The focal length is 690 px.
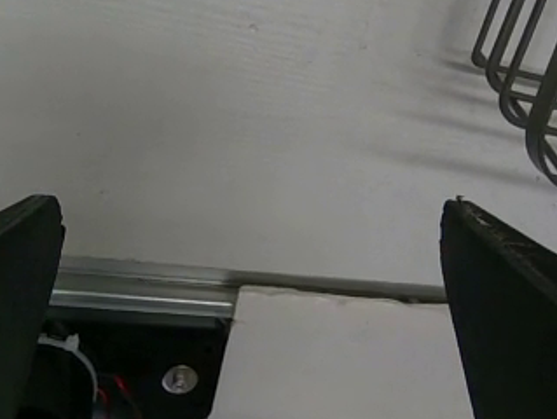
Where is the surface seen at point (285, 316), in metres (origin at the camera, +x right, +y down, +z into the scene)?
(0.004, 0.059, 0.391)

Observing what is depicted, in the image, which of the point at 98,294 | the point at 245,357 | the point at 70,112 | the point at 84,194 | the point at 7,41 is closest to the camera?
the point at 7,41

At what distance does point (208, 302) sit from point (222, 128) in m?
0.103

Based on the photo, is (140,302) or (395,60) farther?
(140,302)

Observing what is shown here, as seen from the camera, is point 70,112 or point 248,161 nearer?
point 70,112

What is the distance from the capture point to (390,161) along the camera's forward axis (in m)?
0.359

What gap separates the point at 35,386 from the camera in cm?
32.9

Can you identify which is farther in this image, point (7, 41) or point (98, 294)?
point (98, 294)

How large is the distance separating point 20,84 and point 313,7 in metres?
0.139

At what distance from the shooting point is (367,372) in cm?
42.3

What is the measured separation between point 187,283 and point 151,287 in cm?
2.0

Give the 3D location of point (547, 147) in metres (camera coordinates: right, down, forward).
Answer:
(0.144, -0.034, 0.367)

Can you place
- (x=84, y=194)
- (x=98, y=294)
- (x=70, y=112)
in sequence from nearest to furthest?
(x=70, y=112), (x=84, y=194), (x=98, y=294)

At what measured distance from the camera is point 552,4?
1.083ft

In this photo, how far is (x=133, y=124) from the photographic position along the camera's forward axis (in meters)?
0.326

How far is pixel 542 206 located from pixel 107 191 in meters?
0.239

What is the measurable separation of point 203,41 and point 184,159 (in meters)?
0.061

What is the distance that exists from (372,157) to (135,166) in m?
0.121

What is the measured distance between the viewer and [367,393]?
43.1cm

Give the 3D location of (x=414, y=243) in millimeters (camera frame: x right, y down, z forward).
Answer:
(76, 18, 388)

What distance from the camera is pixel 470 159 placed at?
0.367 metres

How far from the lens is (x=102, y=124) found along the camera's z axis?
0.323 meters

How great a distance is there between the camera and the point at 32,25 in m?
0.295
